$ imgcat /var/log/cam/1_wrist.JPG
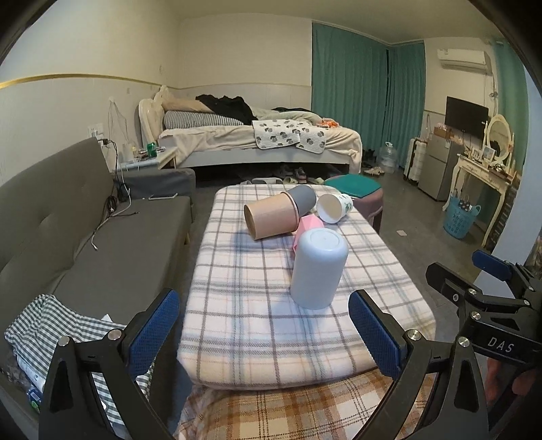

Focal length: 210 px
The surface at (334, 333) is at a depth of 25 cm.
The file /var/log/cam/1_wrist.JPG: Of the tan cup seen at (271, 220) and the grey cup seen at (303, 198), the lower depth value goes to the tan cup.
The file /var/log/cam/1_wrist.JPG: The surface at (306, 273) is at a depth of 26 cm.
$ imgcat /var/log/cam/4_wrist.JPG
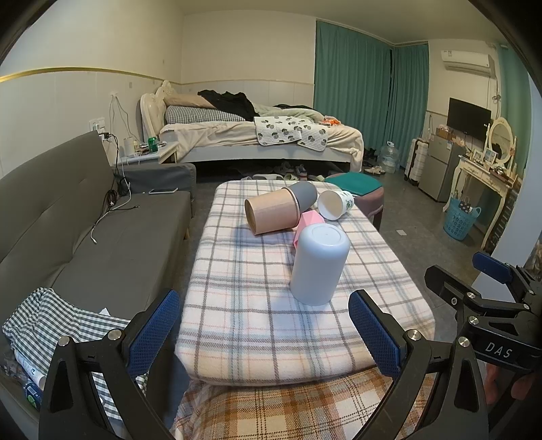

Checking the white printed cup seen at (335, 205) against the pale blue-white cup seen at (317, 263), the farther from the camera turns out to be the white printed cup.
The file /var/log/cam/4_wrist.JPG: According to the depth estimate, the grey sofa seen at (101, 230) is 75 cm from the camera.
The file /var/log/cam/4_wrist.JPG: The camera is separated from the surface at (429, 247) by 119 cm.
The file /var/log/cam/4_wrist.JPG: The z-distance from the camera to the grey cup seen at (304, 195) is 46 cm.
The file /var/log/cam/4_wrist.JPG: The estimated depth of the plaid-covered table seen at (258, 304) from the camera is 28 cm.
